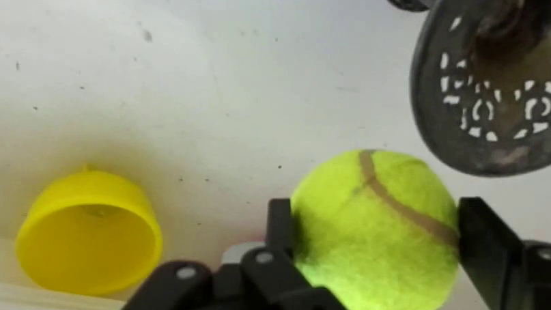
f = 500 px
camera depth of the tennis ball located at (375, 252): 14.4 cm
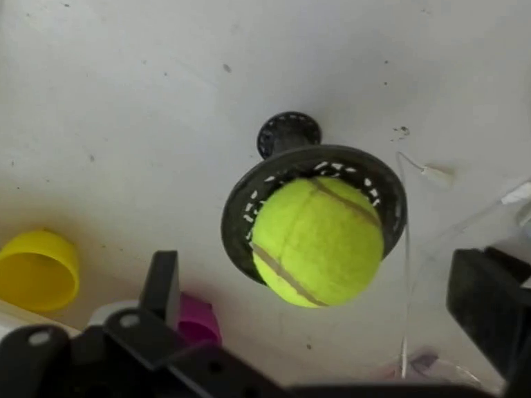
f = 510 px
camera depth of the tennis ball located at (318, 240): 21.8 cm
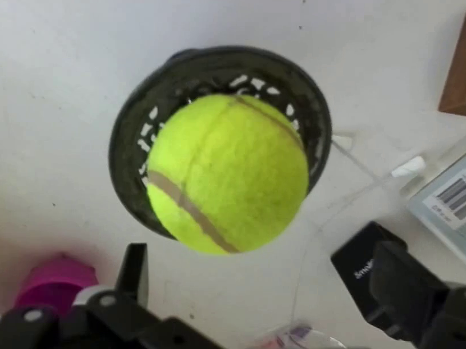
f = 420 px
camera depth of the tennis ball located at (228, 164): 13.7 cm
